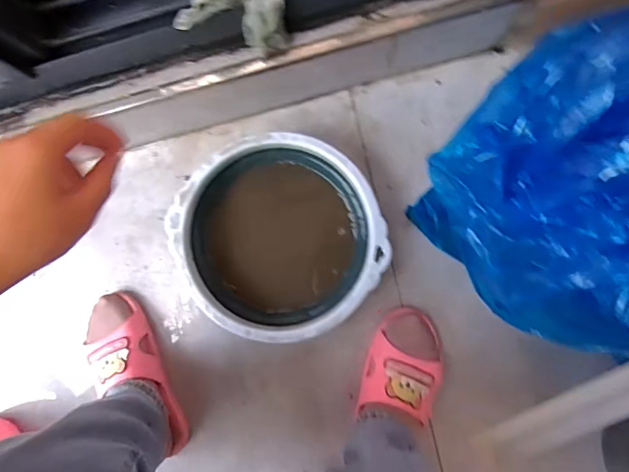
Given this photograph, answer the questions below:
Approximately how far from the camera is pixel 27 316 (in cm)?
74.6

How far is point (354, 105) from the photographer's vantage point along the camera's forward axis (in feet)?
1.938

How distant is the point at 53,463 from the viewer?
0.291 m

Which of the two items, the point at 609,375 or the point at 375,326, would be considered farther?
the point at 375,326

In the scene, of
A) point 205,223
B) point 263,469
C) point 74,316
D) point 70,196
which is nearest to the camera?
point 70,196

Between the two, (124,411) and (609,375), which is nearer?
(609,375)

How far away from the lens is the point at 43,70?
42.6cm

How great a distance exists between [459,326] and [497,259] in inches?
9.22

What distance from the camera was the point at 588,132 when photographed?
34.9 centimetres

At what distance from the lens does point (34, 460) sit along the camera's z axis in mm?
284

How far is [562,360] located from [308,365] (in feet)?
0.983

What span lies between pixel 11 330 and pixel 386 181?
0.660m

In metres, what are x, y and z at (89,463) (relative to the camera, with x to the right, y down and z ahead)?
(-0.162, 0.163, 0.312)

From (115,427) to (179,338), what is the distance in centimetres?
18.3

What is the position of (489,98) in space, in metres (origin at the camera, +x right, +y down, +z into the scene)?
(0.148, -0.117, 0.396)

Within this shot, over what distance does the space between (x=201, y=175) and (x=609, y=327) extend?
0.407 m

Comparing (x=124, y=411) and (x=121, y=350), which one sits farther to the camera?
(x=121, y=350)

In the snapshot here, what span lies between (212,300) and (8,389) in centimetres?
47.8

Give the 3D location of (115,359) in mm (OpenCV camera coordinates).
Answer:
(-249, 154, 544)

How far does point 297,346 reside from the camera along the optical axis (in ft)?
1.954

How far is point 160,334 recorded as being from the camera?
596 millimetres

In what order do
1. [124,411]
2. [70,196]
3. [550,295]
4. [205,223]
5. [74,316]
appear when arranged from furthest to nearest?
[74,316], [205,223], [124,411], [550,295], [70,196]

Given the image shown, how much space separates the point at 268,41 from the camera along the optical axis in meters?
0.435
